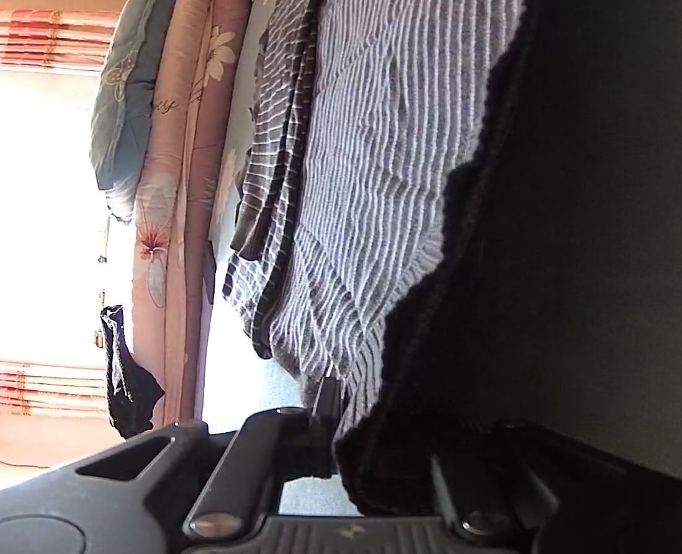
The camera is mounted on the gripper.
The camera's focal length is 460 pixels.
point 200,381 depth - 1012 millimeters
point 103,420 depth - 2450 millimeters
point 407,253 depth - 230 millimeters
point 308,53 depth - 421 millimeters
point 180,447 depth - 81 millimeters
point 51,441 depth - 2281 millimeters
